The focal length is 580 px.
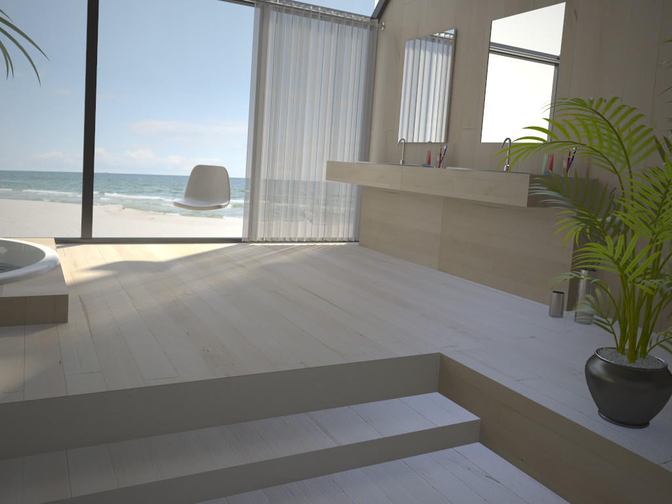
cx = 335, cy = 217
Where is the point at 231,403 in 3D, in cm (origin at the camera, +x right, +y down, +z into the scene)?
(-36, 65, 203)

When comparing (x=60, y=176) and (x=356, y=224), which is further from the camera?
(x=60, y=176)

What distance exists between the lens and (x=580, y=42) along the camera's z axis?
11.4ft

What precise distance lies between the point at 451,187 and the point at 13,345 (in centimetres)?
255

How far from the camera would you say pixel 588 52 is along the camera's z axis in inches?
135

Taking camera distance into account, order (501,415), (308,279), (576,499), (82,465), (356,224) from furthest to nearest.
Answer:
(356,224) > (308,279) > (501,415) > (576,499) > (82,465)

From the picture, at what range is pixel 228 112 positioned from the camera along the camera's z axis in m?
14.9

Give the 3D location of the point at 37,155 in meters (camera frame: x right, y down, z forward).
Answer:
(-6.90, -1.41, 13.41)

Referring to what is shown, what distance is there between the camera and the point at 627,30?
320 cm

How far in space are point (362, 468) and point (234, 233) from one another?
13589 mm

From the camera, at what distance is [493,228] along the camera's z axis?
154 inches

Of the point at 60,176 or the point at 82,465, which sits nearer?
the point at 82,465

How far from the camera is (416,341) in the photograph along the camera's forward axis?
8.48 ft

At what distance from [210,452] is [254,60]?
12.2ft

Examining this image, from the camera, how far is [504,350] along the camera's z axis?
2550 mm

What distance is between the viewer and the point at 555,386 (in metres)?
2.15

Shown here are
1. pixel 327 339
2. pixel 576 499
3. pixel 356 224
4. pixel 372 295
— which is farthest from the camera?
pixel 356 224

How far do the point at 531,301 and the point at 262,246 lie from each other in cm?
235

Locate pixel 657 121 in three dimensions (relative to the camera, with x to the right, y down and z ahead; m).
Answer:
(1.68, -0.50, 3.04)

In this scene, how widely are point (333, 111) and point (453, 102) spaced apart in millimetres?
1258

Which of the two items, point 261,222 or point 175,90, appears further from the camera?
point 175,90

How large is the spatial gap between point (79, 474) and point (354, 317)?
1.52m

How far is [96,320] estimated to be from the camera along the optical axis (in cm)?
257
